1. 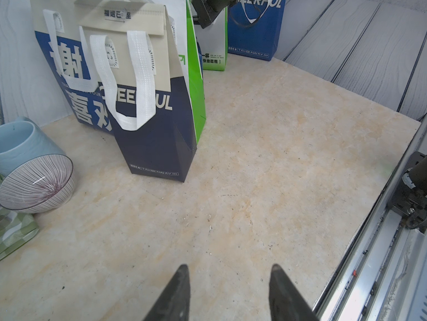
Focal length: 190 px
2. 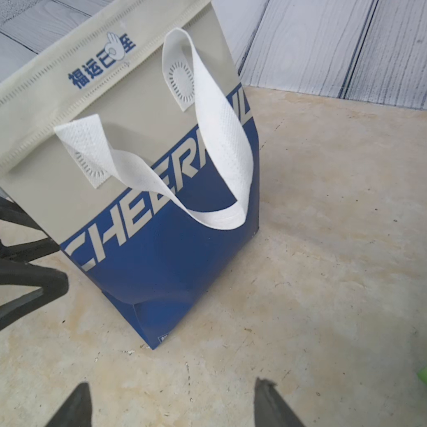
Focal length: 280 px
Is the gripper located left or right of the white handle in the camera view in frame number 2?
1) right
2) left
1
